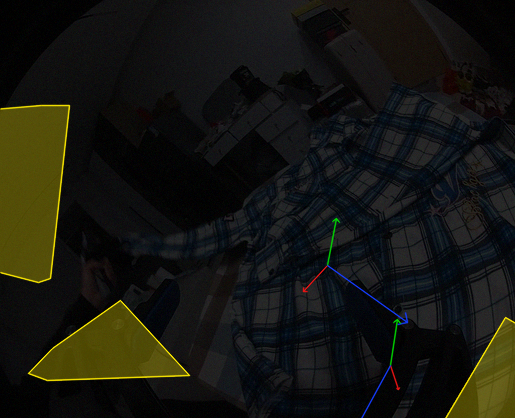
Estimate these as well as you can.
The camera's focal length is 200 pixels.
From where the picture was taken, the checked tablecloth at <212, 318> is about 35 cm away.
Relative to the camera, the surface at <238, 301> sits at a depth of 33 cm.
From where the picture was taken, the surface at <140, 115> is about 171 cm away.
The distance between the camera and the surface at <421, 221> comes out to 18 cm.
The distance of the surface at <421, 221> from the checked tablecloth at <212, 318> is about 39 cm.
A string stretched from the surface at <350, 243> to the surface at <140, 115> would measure 247 cm.
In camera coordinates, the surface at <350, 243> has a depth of 25 cm.
